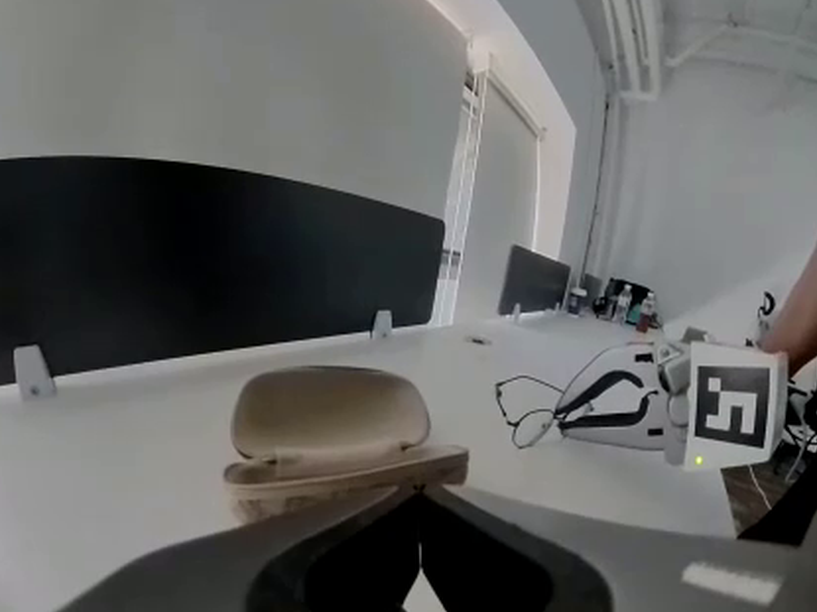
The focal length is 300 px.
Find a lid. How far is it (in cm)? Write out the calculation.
Location: (298, 414)
Opposite edges: (235, 413), (428, 413)
Size in the image = 428 − 235 = 193 px
Actual size ≈ 16.1 cm
Depth = focal length × actual size ÷ size in the image = 300 × 16.1 ÷ 193 = 25.0 cm
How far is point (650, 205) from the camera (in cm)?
235.2
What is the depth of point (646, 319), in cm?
134.5
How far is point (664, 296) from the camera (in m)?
2.437
